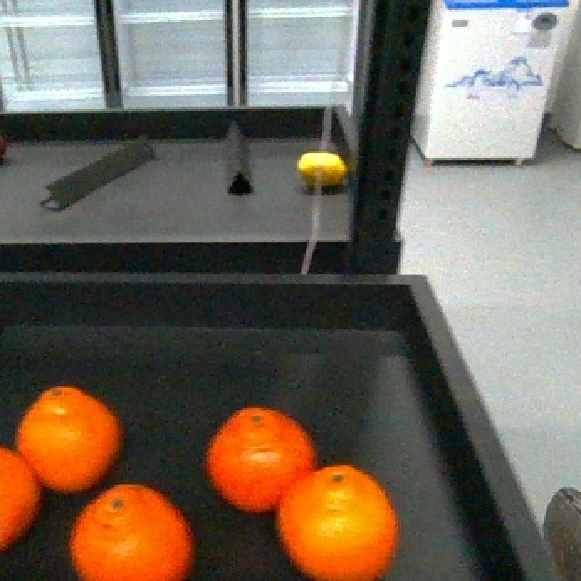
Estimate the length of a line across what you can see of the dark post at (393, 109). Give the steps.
Physical size ≈ 5.3 cm
Edge pixels: (364, 105), (412, 112)
Size in the image = √((412 − 364)² + (112 − 105)²) = 49 px
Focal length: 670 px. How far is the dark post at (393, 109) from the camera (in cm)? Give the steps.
Depth = focal length × physical size ÷ size in the image = 670 × 5.3 ÷ 49 = 72.5 cm
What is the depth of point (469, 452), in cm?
59.3
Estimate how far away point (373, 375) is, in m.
0.77
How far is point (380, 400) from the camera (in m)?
0.73
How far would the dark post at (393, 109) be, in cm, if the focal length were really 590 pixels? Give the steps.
Depth = focal length × physical size ÷ size in the image = 590 × 5.3 ÷ 49 = 63.8 cm
